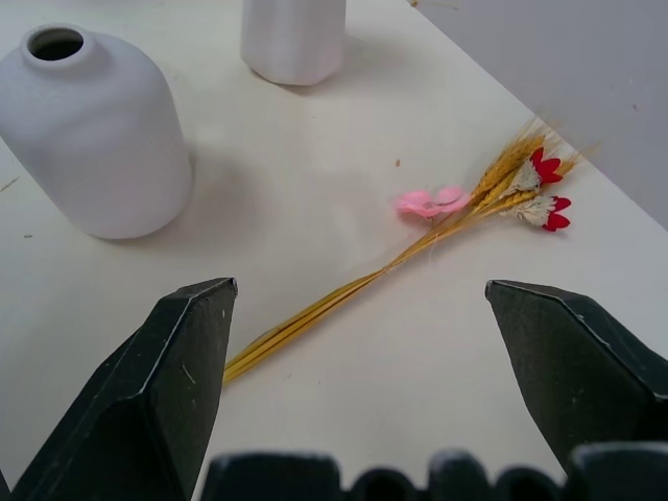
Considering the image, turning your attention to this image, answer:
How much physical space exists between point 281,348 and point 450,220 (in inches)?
4.97

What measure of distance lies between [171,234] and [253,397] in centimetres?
9.7

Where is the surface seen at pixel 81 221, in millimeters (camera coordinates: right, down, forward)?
(-122, -14, 202)

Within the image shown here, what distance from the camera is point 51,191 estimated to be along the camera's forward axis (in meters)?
0.18

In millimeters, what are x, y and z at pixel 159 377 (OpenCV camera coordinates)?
(-25, 19, 60)

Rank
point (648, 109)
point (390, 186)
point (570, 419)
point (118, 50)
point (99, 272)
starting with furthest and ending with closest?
point (648, 109), point (390, 186), point (99, 272), point (118, 50), point (570, 419)

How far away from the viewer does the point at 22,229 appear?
0.691 ft

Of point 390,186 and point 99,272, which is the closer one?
point 99,272

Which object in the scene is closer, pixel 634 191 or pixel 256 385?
pixel 256 385

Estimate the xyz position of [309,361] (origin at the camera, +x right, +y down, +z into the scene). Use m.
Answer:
(-0.009, 0.055, 0.204)

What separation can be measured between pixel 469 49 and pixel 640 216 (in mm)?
188

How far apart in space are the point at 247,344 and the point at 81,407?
14.8 centimetres

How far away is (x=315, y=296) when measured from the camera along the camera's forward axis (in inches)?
8.67

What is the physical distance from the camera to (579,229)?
271mm

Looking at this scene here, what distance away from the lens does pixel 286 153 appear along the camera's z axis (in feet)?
0.86

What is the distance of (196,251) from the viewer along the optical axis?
222 millimetres

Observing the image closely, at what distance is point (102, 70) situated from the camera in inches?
6.10

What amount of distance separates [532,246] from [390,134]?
11.9 centimetres

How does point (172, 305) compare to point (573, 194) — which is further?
point (573, 194)

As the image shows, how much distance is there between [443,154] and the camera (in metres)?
0.28

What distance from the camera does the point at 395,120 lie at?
0.961 feet

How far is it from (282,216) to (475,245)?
0.387 ft

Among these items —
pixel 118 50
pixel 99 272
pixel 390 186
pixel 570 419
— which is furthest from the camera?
pixel 390 186
